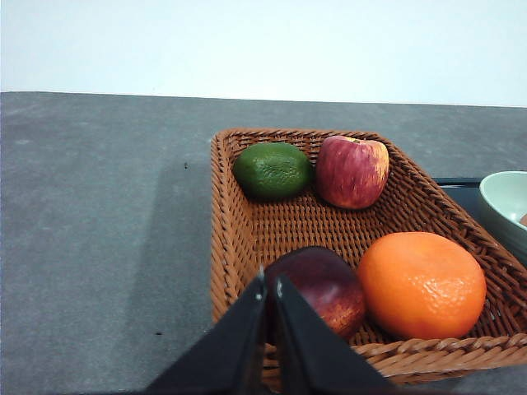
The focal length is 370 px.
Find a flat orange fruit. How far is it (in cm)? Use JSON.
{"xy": [422, 285], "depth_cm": 21.7}
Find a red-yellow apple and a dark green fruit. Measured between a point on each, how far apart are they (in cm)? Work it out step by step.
Red-yellow apple: pixel (353, 170), depth: about 34.4 cm
Dark green fruit: pixel (272, 170), depth: about 35.5 cm
Offset in the image plane: about 7.5 cm
Depth offset = 35.5 - 34.4 = 1.1 cm
Distance = sqrt(offset in the image plane^2 + depth offset^2) = sqrt(7.5^2 + 1.1^2) = 7.6 cm
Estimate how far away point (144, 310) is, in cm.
26.8
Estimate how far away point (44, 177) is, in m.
0.414
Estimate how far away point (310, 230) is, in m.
0.350
